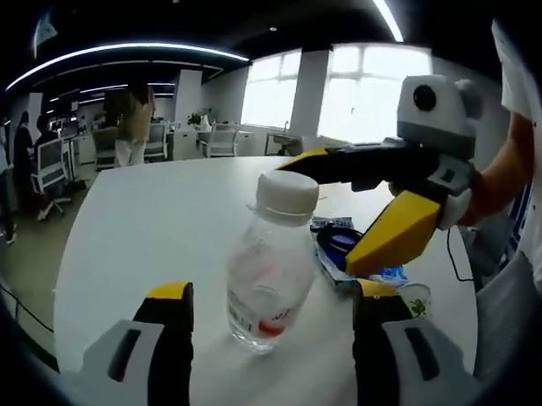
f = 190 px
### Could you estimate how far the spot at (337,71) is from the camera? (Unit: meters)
2.312

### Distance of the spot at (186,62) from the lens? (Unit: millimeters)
3569

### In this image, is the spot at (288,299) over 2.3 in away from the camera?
Yes

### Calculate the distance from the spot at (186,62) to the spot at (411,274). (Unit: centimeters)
581.3

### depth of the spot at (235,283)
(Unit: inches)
4.2

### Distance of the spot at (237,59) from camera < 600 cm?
Yes

